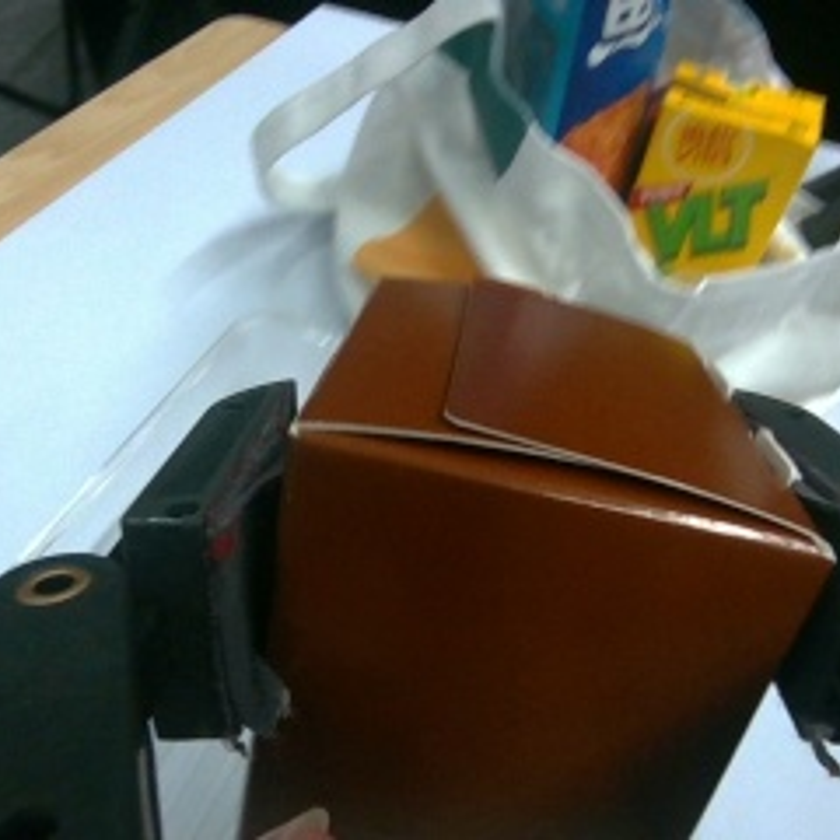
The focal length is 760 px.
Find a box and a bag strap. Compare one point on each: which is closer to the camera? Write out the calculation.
Box: at (554, 554), depth ~ 7.4 cm
Bag strap: at (302, 113), depth ~ 30.6 cm
Comparison: 7.4 < 30.6
Closer to the camera: box
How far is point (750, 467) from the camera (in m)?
0.081
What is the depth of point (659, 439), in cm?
8.2
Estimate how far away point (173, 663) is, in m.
0.075
